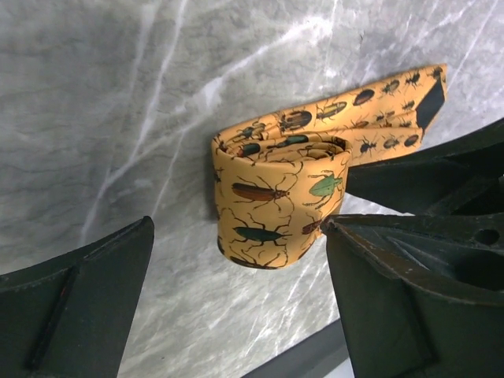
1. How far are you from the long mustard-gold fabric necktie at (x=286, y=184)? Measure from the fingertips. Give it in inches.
1.2 inches.
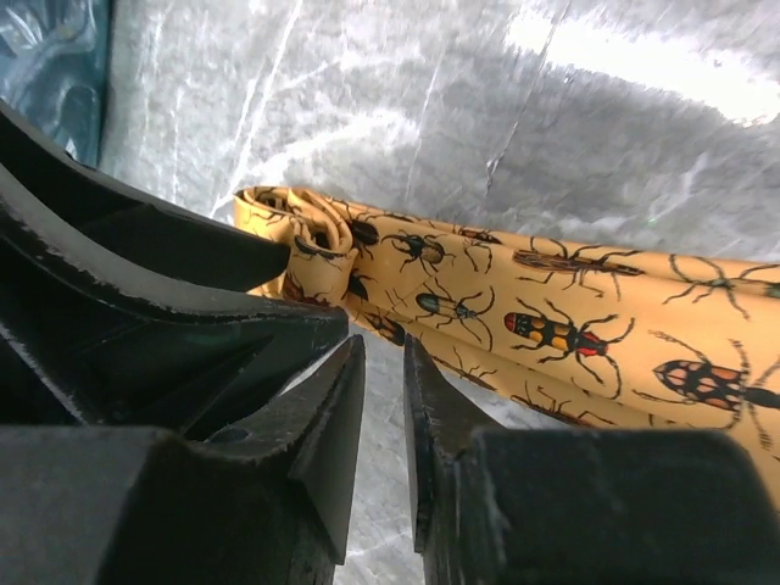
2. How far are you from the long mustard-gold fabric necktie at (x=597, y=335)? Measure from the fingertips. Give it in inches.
2.5 inches.
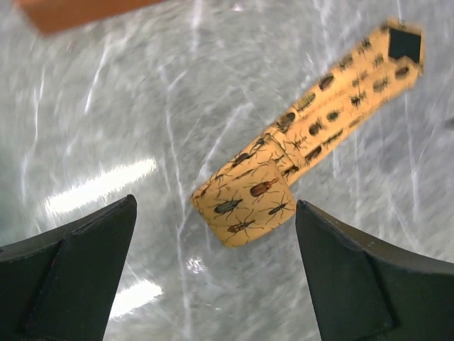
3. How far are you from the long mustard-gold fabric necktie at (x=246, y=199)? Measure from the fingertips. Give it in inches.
3.5 inches.
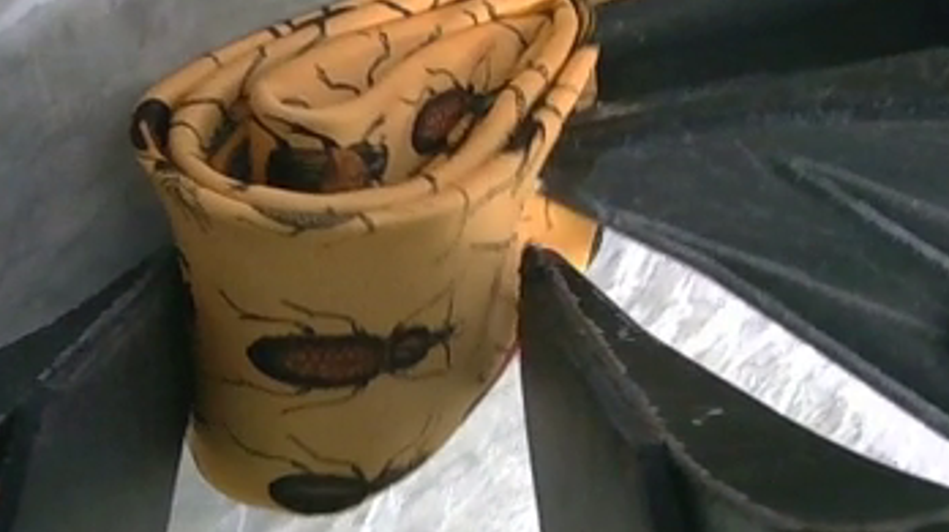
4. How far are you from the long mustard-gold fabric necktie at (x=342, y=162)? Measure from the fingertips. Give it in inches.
0.8 inches.
